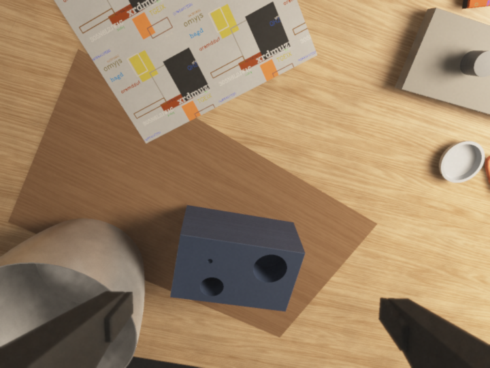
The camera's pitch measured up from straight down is 23°.
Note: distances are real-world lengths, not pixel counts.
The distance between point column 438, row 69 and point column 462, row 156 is 119 mm.
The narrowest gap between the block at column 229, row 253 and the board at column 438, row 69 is 196 mm.
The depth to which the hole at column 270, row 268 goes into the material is 28 mm.
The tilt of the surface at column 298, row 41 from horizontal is 0°.
